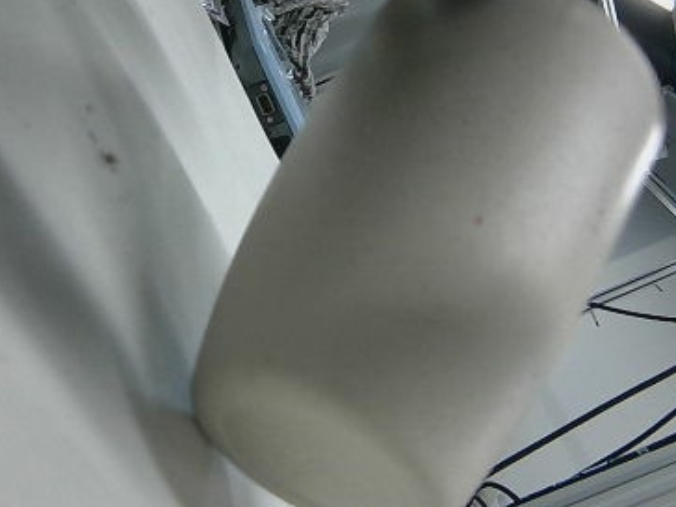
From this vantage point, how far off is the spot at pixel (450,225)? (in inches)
~5.0 inches

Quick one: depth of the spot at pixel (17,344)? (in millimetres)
~112 millimetres

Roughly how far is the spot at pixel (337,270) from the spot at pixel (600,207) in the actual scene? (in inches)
~1.9 inches

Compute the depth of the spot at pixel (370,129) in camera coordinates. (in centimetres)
~13.5 centimetres

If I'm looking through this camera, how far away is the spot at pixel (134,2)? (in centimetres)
~28.0 centimetres

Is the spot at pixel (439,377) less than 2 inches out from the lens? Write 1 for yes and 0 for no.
0

